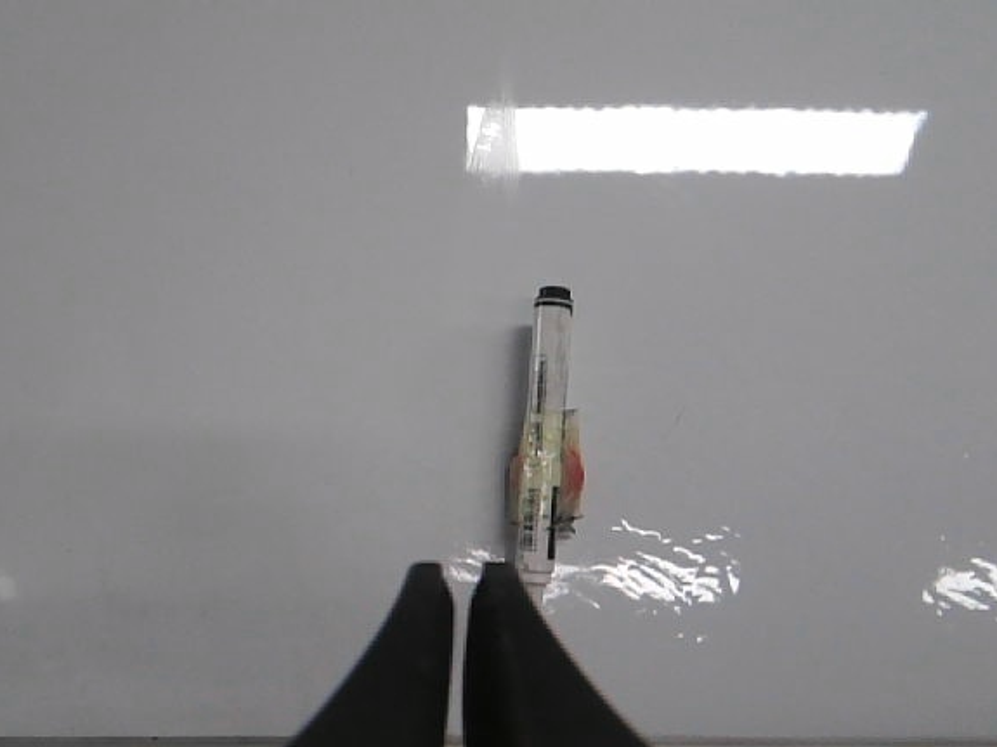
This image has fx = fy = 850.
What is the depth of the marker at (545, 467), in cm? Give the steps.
Actual size ≈ 11.5 cm
Endpoints: (545, 286), (545, 588)
Apparent size = 588 − 286 = 302 px
Depth = focal length × actual size / apparent size = 850 × 11.5 / 302 = 32.4 cm
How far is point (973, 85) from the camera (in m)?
0.384
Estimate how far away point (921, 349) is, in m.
0.366
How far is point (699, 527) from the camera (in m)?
0.350
